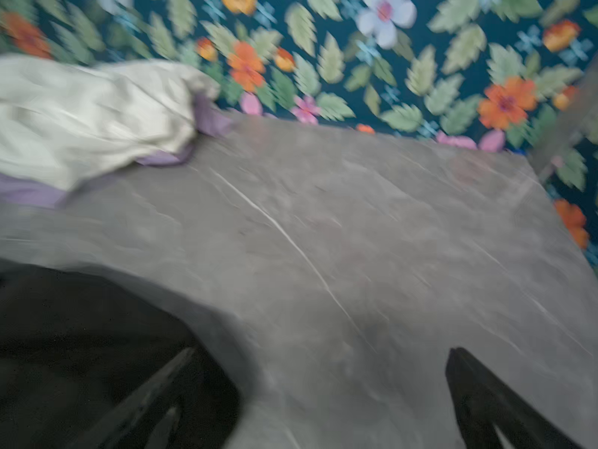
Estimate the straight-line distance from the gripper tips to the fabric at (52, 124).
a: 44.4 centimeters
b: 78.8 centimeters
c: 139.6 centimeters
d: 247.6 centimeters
a
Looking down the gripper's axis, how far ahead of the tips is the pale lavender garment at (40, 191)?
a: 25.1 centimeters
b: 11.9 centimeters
a
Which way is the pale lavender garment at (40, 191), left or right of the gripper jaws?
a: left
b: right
a
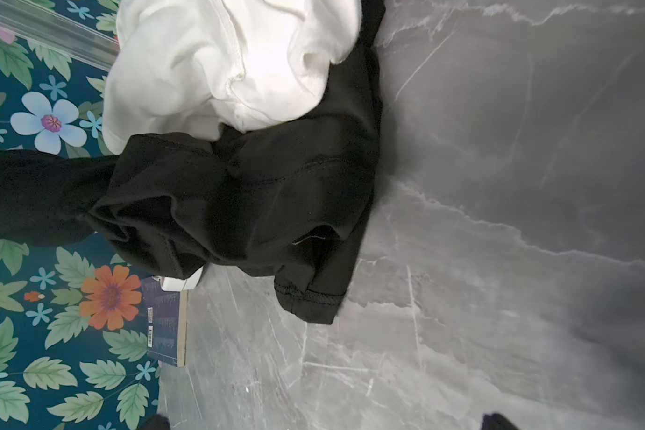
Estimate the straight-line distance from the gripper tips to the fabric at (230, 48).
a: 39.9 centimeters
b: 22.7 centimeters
b
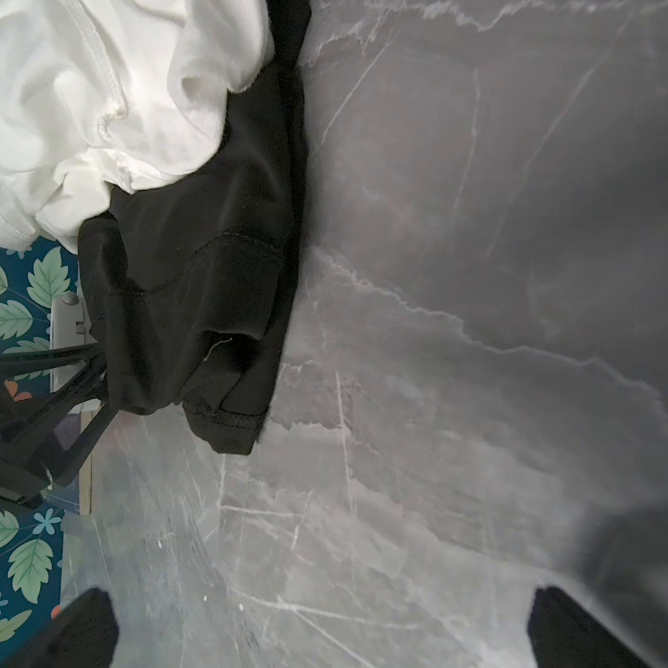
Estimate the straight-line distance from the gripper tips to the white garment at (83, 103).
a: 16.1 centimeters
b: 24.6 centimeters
b
